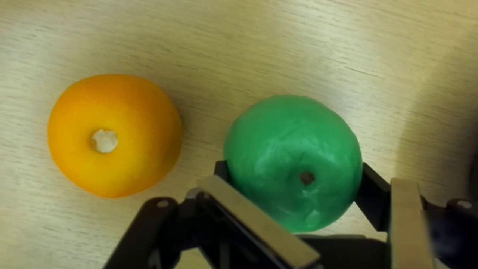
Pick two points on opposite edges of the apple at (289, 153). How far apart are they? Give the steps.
True size ≈ 7.1 cm
Edges: (241, 114), (351, 204)
Size in the image = √((351 − 241)² + (204 − 114)²) = 142 px
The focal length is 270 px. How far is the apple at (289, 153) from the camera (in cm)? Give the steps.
Distance = focal length × true size ÷ size in the image = 270 × 7.1 ÷ 142 = 13.5 cm
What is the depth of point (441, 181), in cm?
21.4
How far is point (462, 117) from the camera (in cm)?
20.6
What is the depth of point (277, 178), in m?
0.13
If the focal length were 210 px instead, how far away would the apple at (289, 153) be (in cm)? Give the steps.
Distance = focal length × true size ÷ size in the image = 210 × 7.1 ÷ 142 = 10.5 cm
